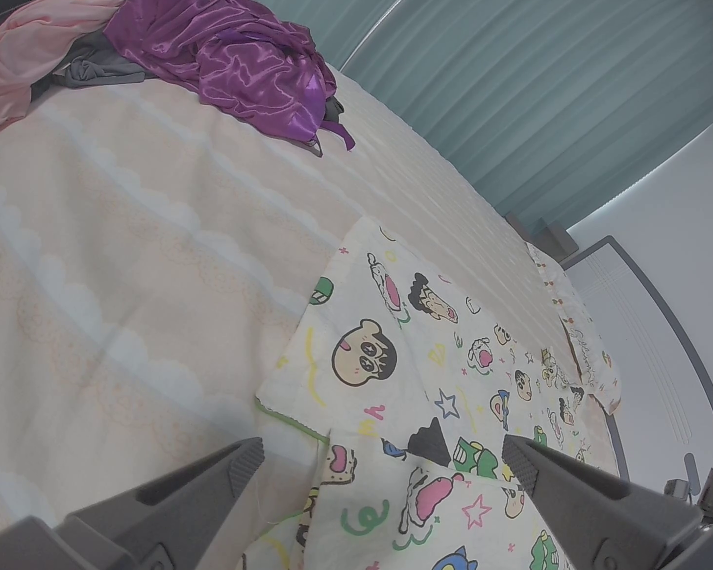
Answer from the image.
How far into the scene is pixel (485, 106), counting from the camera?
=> 108.1 centimeters or so.
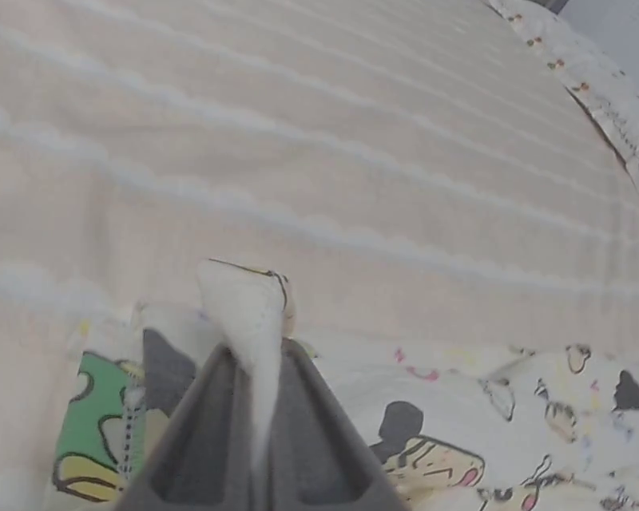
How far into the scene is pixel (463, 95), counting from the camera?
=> 48.5 centimeters or so.
